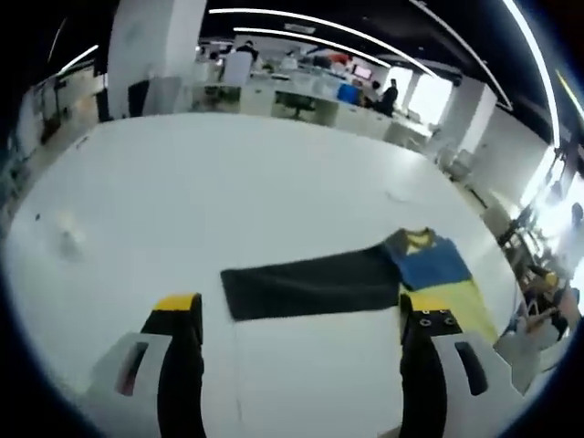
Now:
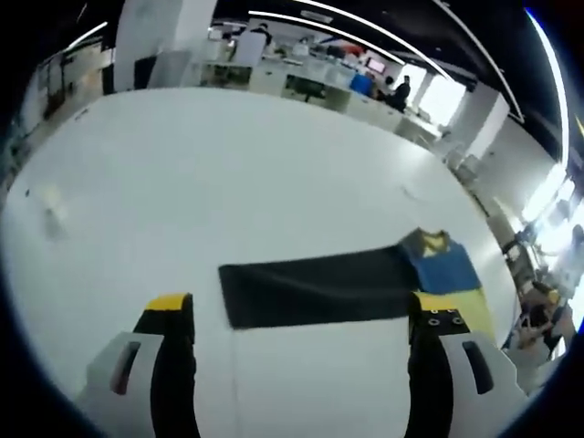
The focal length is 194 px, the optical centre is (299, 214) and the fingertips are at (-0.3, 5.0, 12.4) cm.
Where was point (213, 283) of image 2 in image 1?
[216, 286]
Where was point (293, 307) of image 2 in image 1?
[288, 302]
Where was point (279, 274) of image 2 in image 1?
[276, 275]
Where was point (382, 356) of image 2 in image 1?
[373, 343]
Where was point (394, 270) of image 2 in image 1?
[379, 268]
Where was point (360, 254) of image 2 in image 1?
[347, 254]
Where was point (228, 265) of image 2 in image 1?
[229, 270]
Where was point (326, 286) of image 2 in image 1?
[317, 283]
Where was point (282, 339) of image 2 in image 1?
[280, 329]
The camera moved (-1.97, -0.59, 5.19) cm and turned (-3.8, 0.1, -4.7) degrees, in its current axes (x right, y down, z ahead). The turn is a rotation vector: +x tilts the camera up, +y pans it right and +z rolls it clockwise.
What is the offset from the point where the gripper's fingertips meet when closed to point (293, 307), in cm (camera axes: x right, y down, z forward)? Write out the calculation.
Match in image 1: (288, 302)
Lens distortion: small
Without the rotation = (288, 302) rotated by (3.8, -0.1, 4.7) degrees = (281, 286)
Parallax in y = 286 - 307 = -21 px
Pixels from centre = 286 - 214 = 72 px
Depth = (focal length * move down - pixels from centre * move ahead) / parallax = (194 * (-0.59) - 72 * 5.19) / (-21) = (-114.46 - 373.68) / (-21) = -488.14 / (-21) = 23.2 cm
Right of the camera ~ -0.8 cm
Down from the camera ~ 12.2 cm
From the fingertips = (right, down, depth) - fingertips = (-0.8, 12.2, 23.2) - (-0.3, 5.0, 12.4) = (-0.5, 7.2, 10.8) cm
Between the fingers? no
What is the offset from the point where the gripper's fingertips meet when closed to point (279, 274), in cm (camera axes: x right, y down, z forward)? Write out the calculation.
Match in image 1: (276, 275)
Lens distortion: too large to triangulate
Depth by eye ~ 25.6 cm
Right of the camera ~ -2.8 cm
Down from the camera ~ 8.2 cm
From the fingertips = (right, down, depth) - fingertips = (-2.8, 8.2, 25.6) - (-0.3, 5.0, 12.4) = (-2.5, 3.2, 13.2) cm
Between the fingers? no
